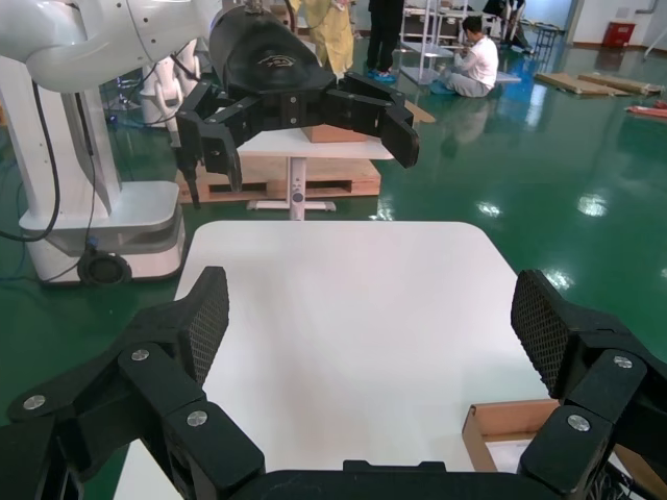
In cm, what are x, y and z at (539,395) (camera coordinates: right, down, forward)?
(26.1, 18.5, 56.6)

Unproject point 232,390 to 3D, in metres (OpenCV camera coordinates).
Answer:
(-0.130, 0.182, 0.590)

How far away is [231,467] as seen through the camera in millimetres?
72

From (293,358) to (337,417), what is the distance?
0.380 ft

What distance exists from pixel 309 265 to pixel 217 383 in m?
0.291

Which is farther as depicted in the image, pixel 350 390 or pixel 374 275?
pixel 374 275

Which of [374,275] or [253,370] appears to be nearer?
[253,370]

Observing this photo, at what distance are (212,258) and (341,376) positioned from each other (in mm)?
373

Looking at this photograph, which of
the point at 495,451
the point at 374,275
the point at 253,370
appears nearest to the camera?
the point at 495,451

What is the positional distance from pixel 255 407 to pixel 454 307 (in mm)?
341

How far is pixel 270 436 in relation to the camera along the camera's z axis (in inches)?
20.80

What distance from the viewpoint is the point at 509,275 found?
78.7 centimetres

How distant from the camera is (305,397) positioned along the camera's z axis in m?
0.575

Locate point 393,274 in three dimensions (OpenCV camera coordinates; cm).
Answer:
(10.5, 4.3, 79.3)

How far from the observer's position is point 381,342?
25.77 inches

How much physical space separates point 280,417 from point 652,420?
507 mm

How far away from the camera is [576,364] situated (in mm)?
114

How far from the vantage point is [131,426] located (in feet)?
0.328

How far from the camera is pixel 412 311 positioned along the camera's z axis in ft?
2.328

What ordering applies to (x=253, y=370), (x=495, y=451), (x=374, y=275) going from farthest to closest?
(x=374, y=275), (x=253, y=370), (x=495, y=451)

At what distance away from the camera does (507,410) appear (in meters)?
0.505

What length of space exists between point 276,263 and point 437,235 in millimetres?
319
